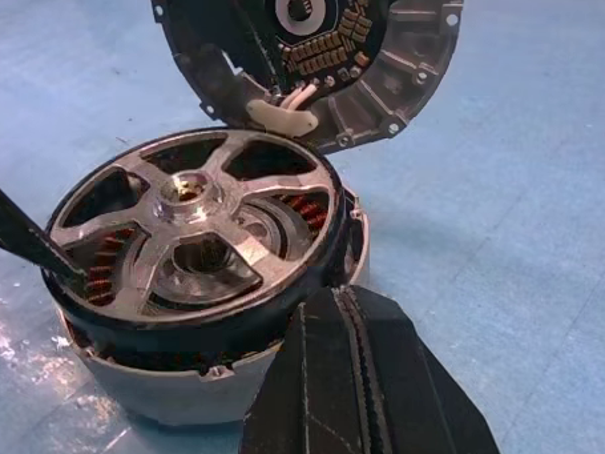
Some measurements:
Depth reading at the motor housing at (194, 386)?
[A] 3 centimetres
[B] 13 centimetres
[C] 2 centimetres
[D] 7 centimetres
[B]
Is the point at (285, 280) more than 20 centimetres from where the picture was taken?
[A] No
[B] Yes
[A]
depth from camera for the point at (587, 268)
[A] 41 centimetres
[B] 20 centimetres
[B]
